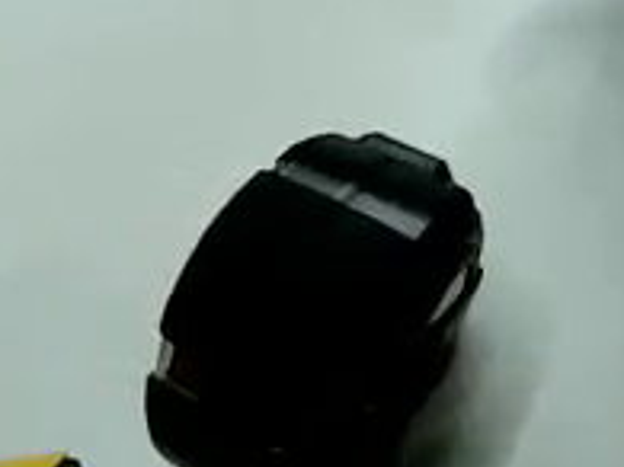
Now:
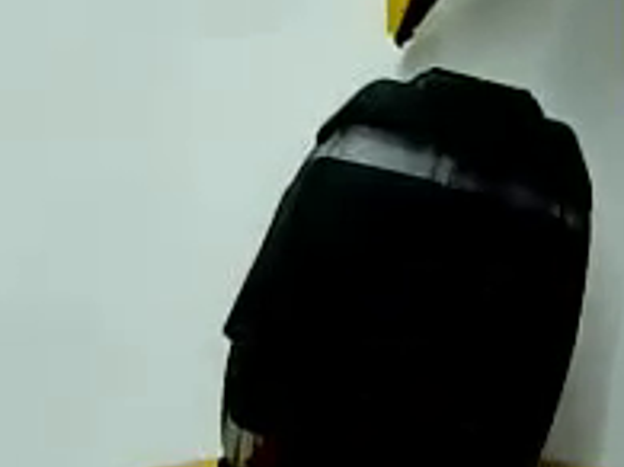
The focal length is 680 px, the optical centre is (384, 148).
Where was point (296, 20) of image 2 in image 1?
[338, 93]
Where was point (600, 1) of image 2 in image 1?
[608, 118]
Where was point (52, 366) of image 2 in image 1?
[68, 319]
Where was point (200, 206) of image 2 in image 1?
hidden
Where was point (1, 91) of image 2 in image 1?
[81, 101]
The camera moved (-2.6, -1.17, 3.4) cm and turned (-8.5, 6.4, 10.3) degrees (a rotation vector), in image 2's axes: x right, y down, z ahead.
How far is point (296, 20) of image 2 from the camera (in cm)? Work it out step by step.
Same point in image 1: (338, 93)
Lens distortion: small
Without the rotation = (338, 93) rotated by (8.5, -6.4, -10.3) degrees = (240, 5)
Disparity in x = 240 − 296 = -56 px
Pixels from centre = 240 − 384 = -144 px
Depth = (focal length × move right − pixels from centre × move ahead) / disparity = (680 × (-2.6) − (-144) × 3.4) / (-56) = (-1768 − (-489.6)) / (-56) = -1278.4 / (-56) = 22.8 cm
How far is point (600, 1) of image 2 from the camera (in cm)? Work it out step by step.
Same point in image 1: (608, 118)
Lens distortion: too large to triangulate
Estimated depth ≈ 24.9 cm
